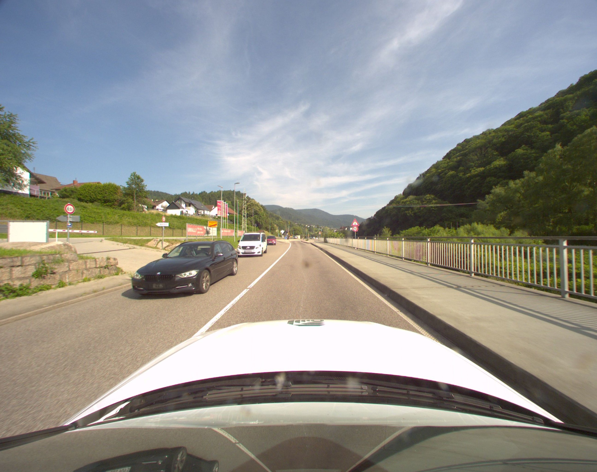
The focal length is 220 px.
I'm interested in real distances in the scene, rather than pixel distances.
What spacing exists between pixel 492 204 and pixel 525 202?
12.9 meters

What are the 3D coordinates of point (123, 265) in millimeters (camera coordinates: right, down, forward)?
(-8467, 1415, 10538)

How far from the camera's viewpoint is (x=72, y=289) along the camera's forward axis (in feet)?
21.0

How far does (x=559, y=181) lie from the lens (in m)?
52.7

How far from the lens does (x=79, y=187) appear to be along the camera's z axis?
198ft

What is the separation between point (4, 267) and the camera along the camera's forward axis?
5.43 m

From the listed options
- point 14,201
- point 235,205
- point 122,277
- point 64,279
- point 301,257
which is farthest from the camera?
point 14,201

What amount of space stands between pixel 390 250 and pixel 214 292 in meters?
10.7

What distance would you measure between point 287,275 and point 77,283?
6.65 meters

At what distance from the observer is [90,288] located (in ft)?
21.6

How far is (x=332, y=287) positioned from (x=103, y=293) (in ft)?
21.3

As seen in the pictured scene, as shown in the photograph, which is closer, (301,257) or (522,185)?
(301,257)

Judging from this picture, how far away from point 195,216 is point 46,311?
80.8 meters

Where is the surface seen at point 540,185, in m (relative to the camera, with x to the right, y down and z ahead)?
(60.44, -12.34, 56.70)

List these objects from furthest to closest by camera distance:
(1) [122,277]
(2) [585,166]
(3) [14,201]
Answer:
(2) [585,166]
(3) [14,201]
(1) [122,277]

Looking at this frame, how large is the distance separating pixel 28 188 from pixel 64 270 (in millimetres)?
57988

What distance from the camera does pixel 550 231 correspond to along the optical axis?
5617cm

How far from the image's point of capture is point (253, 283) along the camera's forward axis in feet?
23.6

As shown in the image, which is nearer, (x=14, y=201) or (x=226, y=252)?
(x=226, y=252)

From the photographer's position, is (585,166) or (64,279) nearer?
(64,279)

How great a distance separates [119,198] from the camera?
2231 inches

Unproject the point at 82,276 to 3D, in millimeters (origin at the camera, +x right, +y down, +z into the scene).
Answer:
(-7225, 1356, 7339)

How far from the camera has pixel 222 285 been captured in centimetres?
696
